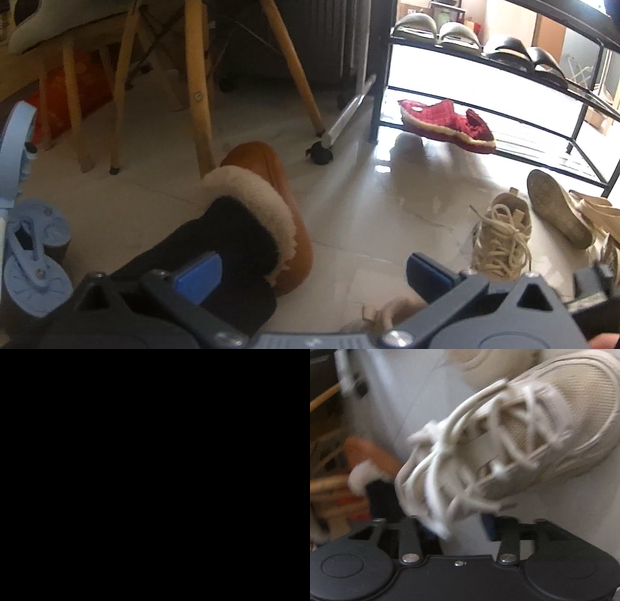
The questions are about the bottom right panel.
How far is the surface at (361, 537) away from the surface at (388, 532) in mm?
approximately 16 millimetres
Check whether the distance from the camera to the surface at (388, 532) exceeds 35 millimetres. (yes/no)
yes
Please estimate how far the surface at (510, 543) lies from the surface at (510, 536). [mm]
approximately 8 millimetres
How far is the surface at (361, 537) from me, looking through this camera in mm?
approximately 69 millimetres
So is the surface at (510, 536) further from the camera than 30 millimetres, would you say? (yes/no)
yes
